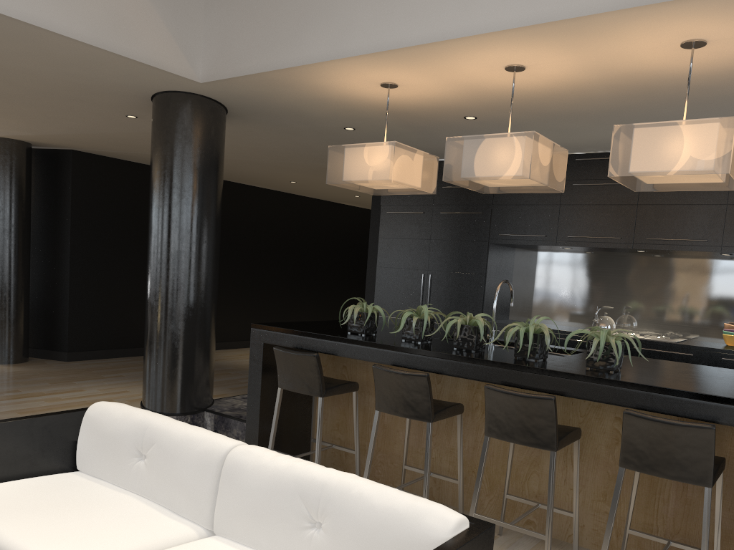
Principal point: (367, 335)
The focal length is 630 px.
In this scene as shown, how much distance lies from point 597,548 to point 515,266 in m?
4.14

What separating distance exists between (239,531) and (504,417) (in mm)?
1487

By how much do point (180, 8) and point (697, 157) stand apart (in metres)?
3.45

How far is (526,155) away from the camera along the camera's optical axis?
11.3 feet

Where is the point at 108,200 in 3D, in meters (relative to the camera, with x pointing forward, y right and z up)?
(8.51, -3.48, 1.82)

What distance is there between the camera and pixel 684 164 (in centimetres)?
298

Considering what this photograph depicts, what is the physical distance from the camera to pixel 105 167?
8.43 meters

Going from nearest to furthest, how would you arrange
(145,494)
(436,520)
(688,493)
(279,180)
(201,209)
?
(436,520) < (145,494) < (688,493) < (201,209) < (279,180)

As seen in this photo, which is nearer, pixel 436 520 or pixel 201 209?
pixel 436 520

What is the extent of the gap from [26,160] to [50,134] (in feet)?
2.90

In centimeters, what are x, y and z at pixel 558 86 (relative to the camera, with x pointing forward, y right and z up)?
(403, 122, 159)

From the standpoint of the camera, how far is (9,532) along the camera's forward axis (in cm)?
216

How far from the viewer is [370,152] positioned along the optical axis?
4042mm

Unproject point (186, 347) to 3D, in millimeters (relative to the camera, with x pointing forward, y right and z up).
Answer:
(5077, -1452, -97)

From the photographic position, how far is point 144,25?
4144 millimetres

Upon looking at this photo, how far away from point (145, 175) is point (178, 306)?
4690 mm

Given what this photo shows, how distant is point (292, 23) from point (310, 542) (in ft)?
10.8

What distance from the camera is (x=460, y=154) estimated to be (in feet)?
12.0

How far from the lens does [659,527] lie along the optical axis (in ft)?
11.1

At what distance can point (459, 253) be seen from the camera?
269 inches

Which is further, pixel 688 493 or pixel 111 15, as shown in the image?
pixel 111 15

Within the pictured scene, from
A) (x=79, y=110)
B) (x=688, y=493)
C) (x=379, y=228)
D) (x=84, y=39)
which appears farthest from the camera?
(x=379, y=228)

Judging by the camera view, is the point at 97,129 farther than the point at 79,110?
Yes
